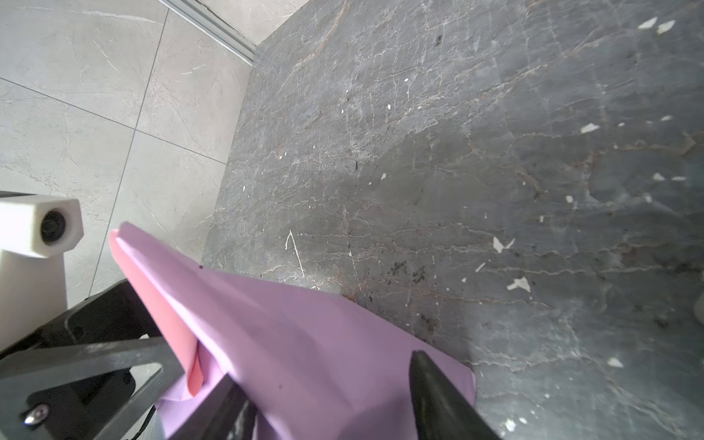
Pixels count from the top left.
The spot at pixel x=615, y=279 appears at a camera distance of 0.120 metres.
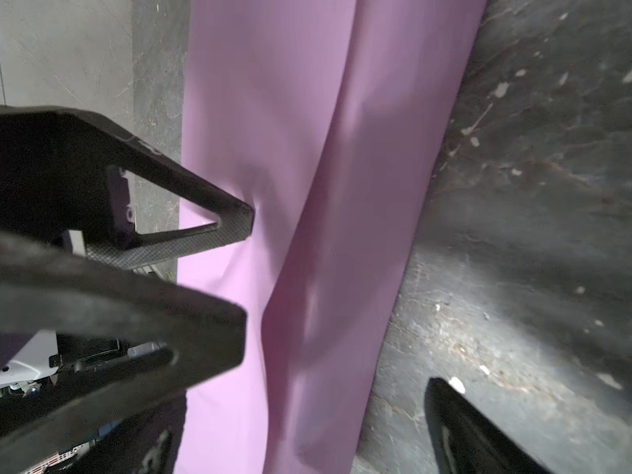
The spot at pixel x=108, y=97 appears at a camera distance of 0.535 metres.
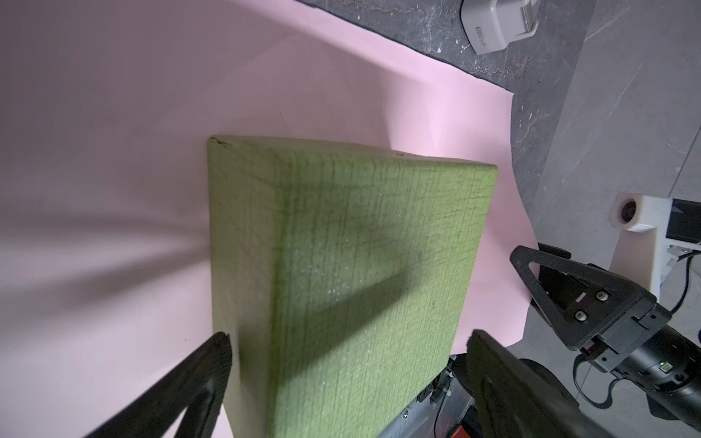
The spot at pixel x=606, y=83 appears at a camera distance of 0.479 metres.
